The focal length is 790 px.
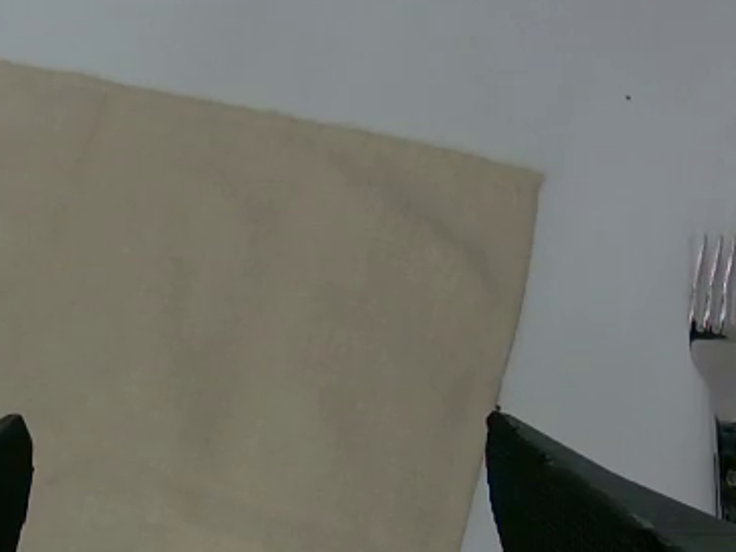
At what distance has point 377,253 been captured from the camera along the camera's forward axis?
1.376 feet

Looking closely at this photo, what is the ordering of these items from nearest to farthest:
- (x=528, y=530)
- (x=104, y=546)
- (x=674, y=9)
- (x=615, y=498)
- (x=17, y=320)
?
(x=615, y=498) < (x=528, y=530) < (x=104, y=546) < (x=17, y=320) < (x=674, y=9)

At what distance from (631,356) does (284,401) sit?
0.170 m

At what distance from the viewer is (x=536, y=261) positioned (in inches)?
16.35

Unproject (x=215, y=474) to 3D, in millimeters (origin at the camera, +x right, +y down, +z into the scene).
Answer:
(-77, 99, 386)

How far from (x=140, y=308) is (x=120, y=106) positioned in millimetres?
128

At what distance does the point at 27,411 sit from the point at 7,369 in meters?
0.028

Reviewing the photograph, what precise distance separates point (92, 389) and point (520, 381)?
219mm

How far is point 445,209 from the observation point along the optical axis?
1.398 feet

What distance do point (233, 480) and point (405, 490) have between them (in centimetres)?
8.5

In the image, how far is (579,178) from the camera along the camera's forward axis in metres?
0.429

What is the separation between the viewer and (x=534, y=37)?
45.8cm

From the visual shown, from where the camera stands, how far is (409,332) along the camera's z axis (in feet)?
1.330

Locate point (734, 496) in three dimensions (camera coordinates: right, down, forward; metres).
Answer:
(0.161, 0.098, 0.368)

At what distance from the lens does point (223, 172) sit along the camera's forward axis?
1.440ft

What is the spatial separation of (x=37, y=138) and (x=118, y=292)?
114 millimetres

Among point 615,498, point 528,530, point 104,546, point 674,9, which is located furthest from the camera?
point 674,9

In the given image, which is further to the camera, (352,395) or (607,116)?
(607,116)

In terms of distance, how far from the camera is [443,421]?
1.283 ft

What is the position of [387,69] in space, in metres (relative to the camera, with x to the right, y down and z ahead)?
(0.009, -0.116, 0.456)

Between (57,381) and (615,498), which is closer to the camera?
(615,498)

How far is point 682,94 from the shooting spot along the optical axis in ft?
1.452

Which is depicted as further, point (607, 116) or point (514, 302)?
point (607, 116)
